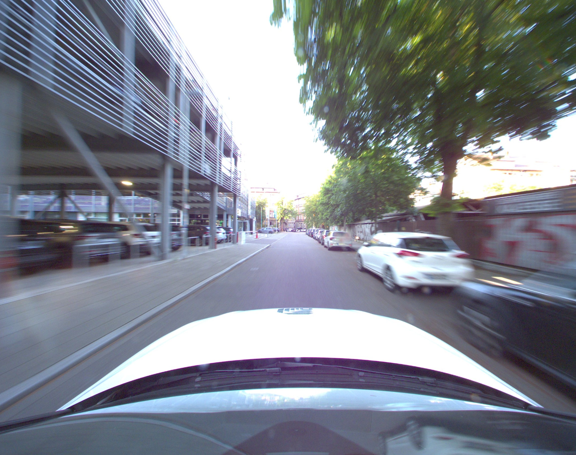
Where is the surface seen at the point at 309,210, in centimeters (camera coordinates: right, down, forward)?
(425, -392, 5355)

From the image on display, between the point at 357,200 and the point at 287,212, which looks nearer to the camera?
the point at 357,200

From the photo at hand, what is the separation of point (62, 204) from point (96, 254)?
32755 millimetres

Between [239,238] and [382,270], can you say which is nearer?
[382,270]

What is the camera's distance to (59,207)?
29.0m

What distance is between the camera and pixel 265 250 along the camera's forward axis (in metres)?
15.3

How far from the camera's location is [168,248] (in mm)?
9322

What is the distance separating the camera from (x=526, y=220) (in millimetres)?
6447

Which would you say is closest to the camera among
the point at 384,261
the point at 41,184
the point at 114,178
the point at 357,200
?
the point at 384,261

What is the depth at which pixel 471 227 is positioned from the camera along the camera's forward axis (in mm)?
8451

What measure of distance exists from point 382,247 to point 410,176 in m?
11.0

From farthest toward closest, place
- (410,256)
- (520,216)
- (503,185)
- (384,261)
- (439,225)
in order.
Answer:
(503,185) → (439,225) → (520,216) → (384,261) → (410,256)

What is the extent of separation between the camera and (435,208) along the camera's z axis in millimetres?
9229

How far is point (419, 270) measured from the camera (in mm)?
4850

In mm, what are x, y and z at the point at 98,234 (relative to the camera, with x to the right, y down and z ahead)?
(-6598, 260, 7342)

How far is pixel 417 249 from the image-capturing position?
196 inches

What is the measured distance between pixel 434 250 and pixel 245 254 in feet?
29.1

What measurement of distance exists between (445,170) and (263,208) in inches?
2619

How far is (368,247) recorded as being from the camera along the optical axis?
7.04 meters

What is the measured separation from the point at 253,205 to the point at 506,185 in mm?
52376

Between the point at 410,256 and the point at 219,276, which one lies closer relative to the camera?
the point at 410,256

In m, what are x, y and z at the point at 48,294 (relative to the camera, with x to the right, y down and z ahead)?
(-4.79, 1.31, 4.23)

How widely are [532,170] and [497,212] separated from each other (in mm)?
67205
